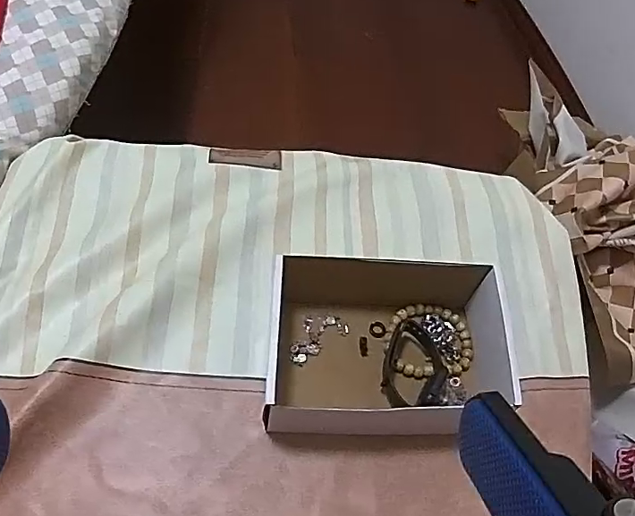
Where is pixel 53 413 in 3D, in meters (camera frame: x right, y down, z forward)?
(-0.200, 0.124, 0.377)

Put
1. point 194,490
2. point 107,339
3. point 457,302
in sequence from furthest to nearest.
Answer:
point 457,302 > point 107,339 > point 194,490

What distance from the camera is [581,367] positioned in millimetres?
466

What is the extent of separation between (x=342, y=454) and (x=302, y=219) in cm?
22.2

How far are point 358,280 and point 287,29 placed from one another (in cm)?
122.5

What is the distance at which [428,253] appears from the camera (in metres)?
0.52

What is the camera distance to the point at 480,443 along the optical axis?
0.355 ft

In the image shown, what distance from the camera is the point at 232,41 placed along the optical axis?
4.630ft

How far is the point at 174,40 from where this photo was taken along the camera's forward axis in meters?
1.39

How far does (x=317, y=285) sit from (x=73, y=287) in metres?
0.21

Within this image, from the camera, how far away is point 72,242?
1.554ft

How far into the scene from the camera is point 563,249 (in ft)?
1.72

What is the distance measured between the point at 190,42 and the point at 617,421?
4.422 ft

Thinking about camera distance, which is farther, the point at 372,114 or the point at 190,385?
the point at 372,114

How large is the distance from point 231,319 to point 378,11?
140.3 cm

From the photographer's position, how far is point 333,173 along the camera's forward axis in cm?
55.4

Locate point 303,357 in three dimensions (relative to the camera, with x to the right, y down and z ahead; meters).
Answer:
(-0.010, 0.081, 0.443)

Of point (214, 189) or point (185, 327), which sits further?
point (214, 189)

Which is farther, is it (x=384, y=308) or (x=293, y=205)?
(x=293, y=205)

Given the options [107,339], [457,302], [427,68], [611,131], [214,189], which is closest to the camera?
[107,339]

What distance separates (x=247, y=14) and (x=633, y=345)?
1.32 m

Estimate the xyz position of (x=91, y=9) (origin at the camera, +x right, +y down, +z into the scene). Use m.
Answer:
(-0.325, -0.371, 0.703)

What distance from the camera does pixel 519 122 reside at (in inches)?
40.64
